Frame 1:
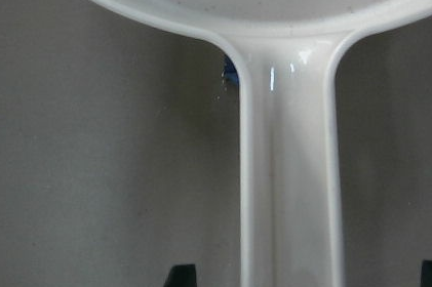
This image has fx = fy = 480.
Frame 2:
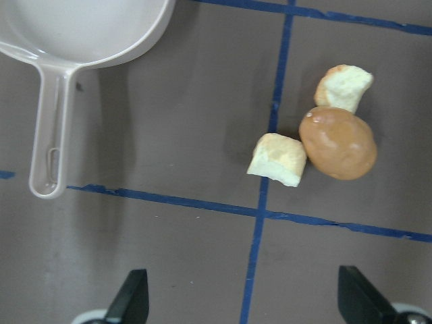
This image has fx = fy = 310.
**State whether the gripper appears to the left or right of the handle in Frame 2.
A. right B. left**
A

